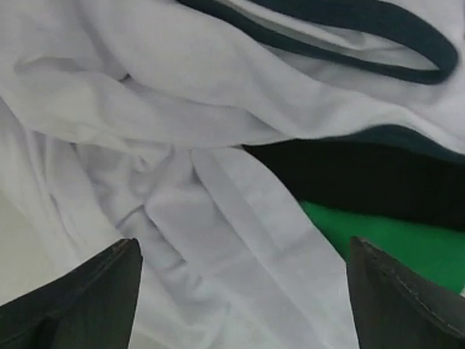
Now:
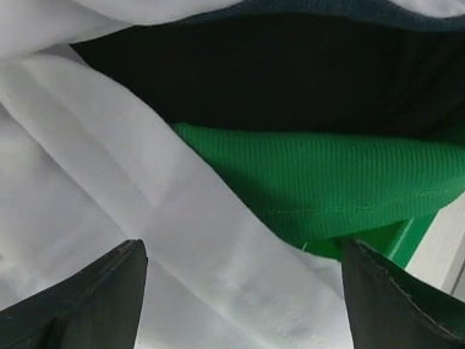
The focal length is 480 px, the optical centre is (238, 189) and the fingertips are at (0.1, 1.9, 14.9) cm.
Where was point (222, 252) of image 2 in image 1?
[321, 284]
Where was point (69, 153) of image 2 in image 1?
[231, 210]
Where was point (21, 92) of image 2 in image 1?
[211, 169]
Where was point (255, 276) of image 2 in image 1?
[340, 301]
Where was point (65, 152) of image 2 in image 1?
[229, 209]
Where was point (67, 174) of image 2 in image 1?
[229, 222]
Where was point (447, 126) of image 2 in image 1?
out of view
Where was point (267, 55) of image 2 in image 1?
[362, 166]
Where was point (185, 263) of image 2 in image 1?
[296, 288]
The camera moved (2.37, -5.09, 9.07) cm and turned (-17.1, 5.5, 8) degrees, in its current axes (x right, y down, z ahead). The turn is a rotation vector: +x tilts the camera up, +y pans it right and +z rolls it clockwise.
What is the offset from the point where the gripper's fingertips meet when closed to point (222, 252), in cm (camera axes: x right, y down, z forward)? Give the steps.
Match in image 1: (321, 284)
Lens distortion: small
Corrected for the turn = (321, 284) rotated by (17.1, -5.5, -8) degrees = (276, 130)
Disparity in y = 130 - 252 = -122 px
Pixels from centre = 130 - 189 = -59 px
Depth = (focal length * move down - pixels from centre * move ahead) / disparity = (480 * (-5.09) - (-59) * 9.07) / (-122) = (-2443.2 - (-535.13)) / (-122) = -1908.07 / (-122) = 15.6 cm
Right of the camera = (x - centre x) * depth / focal length = (222 - 238) * 15.6 / 480 = -0.5 cm
Down from the camera = (y - centre y) * depth / focal length = (252 - 189) * 15.6 / 480 = 2.0 cm
Offset = (right, down, depth) - fingertips = (-0.5, 2.0, 15.6) - (0.1, 1.9, 14.9) = (-0.6, 0.1, 0.7) cm
Would closing now pinch that exact spot? yes
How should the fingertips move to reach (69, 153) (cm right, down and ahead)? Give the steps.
Match in image 1: (231, 210)
Lens distortion: small
Corrected for the turn = (231, 210) rotated by (17.1, -5.5, -8) degrees = (176, 68)
Disparity in x = 176 - 69 = 107 px
Pixels from centre = 176 - 238 = -62 px
Depth = (focal length * move right - pixels from centre * move ahead) / disparity = (480 * 2.37 - (-62) * 9.07) / 107 = (1137.6 - (-562.34)) / 107 = 1699.94 / 107 = 15.9 cm
Right of the camera = (x - centre x) * depth / focal length = (69 - 238) * 15.9 / 480 = -5.6 cm
Down from the camera = (y - centre y) * depth / focal length = (153 - 189) * 15.9 / 480 = -1.2 cm
Offset = (right, down, depth) - fingertips = (-5.6, -1.2, 15.9) - (0.1, 1.9, 14.9) = (-5.7, -3.1, 1.0) cm
Would closing now pinch that exact spot? no
